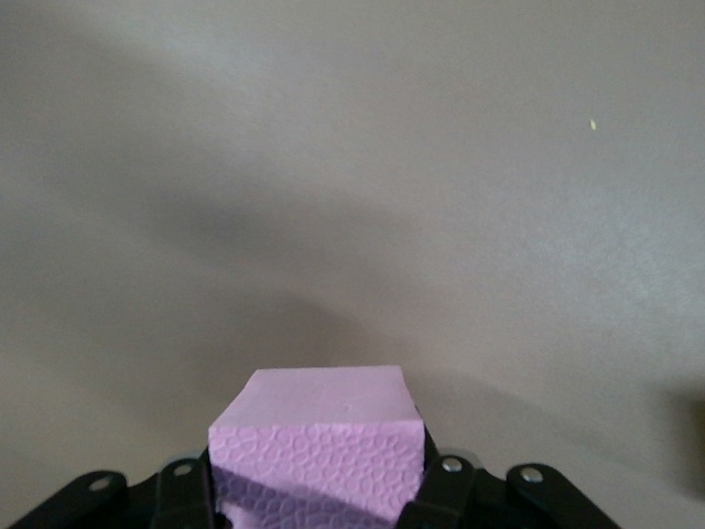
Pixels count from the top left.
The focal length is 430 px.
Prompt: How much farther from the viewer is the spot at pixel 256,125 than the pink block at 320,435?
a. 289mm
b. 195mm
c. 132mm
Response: c. 132mm

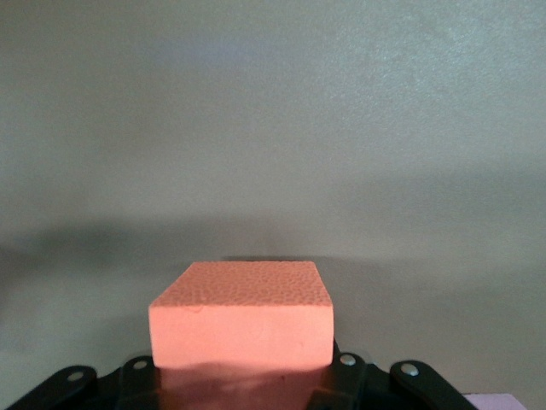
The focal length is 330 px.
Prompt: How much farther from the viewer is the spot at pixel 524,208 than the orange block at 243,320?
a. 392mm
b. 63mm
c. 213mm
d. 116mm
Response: b. 63mm

